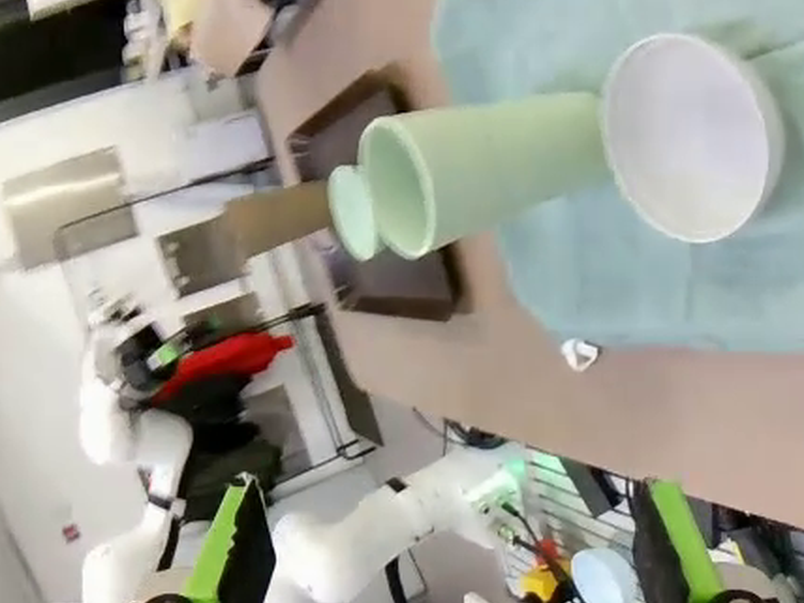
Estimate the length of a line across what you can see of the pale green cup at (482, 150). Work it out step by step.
Physical span ≈ 7.4 cm
Endpoints: (475, 107), (495, 226)
Span in the image = sqrt((495 - 475)^2 + (226 - 107)^2) = 121 px
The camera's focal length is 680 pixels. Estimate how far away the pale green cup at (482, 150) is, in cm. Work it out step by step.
Distance from the camera = focal length * physical span / span in the image = 680 * 7.4 / 121 = 41.6 cm
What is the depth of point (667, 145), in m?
0.393
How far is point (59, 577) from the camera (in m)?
3.743
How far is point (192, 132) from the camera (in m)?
3.937
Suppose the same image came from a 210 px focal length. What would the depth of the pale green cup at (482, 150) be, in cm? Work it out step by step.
Distance from the camera = focal length * physical span / span in the image = 210 * 7.4 / 121 = 12.8 cm
